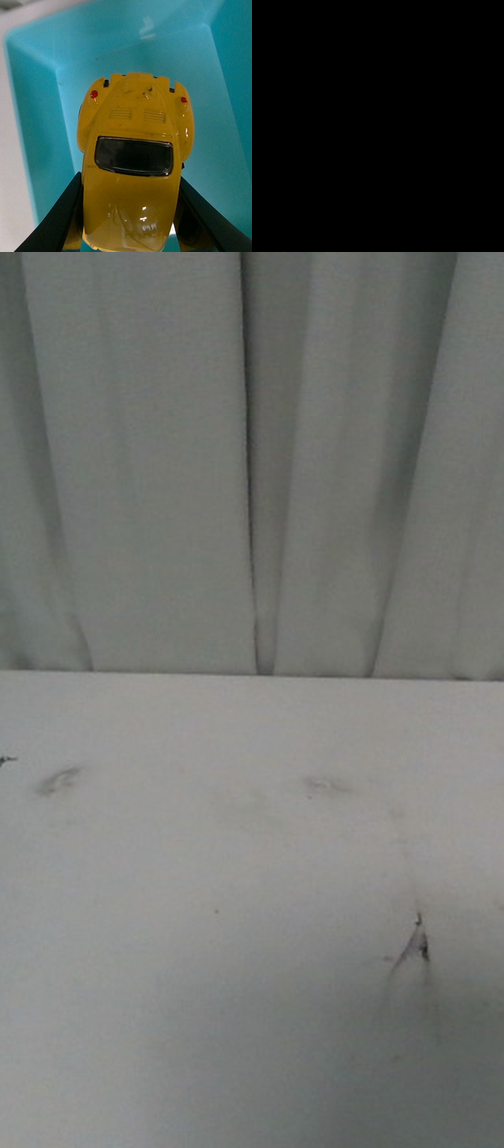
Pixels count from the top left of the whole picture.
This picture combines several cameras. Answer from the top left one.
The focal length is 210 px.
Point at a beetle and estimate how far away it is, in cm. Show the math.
Location: (132, 157)
Edges: (83, 162), (183, 162)
Size in pixels = 183 - 83 = 100 px
True size ≈ 3.6 cm
Distance from the camera = focal length * true size / size in pixels = 210 * 3.6 / 100 = 7.6 cm
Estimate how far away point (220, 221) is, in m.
0.066
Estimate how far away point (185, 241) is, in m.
0.077
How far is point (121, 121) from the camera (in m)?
0.073
